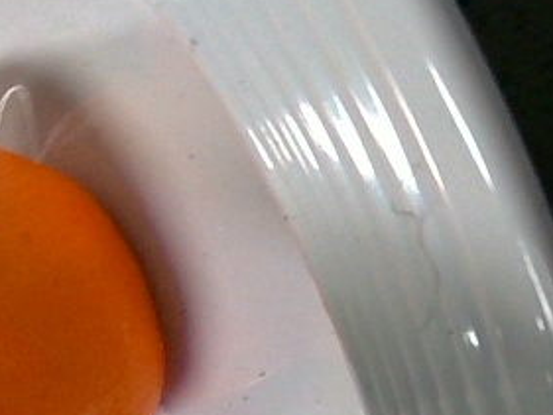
How far is point 103,235 from me, looking through this camera?
Answer:
140 millimeters
What is the distance between the camera and point 71,211?
Answer:
138 millimeters
Let me check the distance from point 58,103 to point 50,18.
Answer:
15 millimeters
Could you estimate how far point 250,250 is from the camera?
Answer:
122 millimeters
